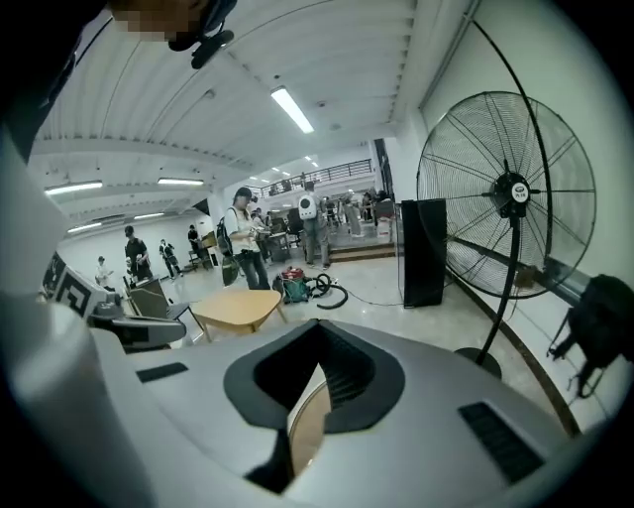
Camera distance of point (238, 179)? Approximately 422 centimeters.
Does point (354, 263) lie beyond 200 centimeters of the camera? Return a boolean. True
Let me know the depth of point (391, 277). Somewhere near 221 centimeters.
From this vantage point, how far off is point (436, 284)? Somewhere near 128 centimeters.
